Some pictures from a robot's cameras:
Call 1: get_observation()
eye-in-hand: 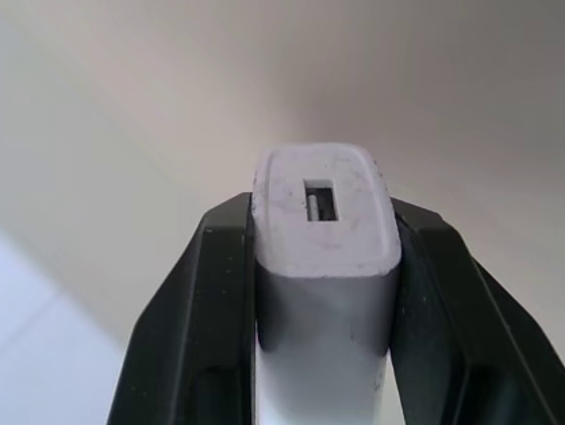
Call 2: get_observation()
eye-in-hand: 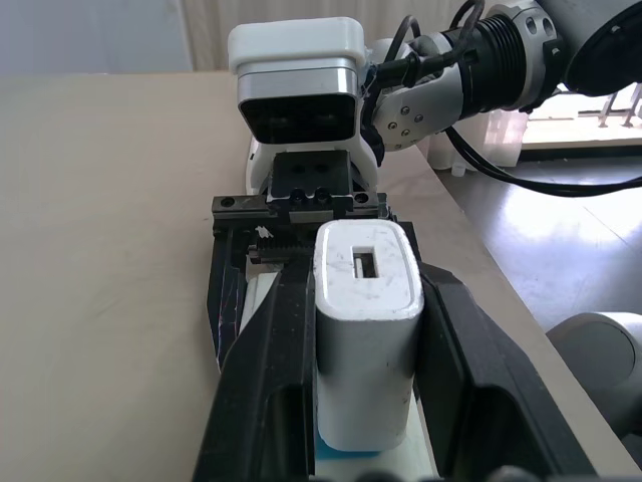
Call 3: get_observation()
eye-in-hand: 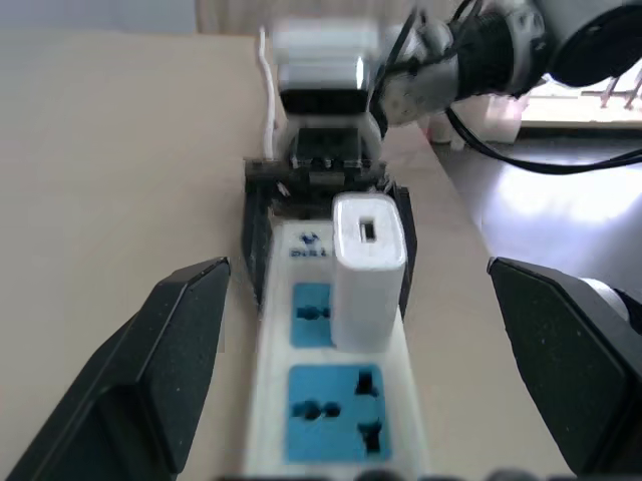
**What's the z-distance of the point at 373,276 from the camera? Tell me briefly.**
Somewhere near 12.4 centimetres.

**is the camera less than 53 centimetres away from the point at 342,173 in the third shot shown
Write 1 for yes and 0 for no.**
1

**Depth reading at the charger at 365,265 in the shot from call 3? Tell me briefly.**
About 12.2 centimetres from the camera.

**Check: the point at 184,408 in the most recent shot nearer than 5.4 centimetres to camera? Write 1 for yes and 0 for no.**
0

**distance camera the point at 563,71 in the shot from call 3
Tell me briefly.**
Roughly 26.9 centimetres from the viewpoint.

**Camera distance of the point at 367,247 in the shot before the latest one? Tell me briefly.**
9.1 centimetres from the camera.

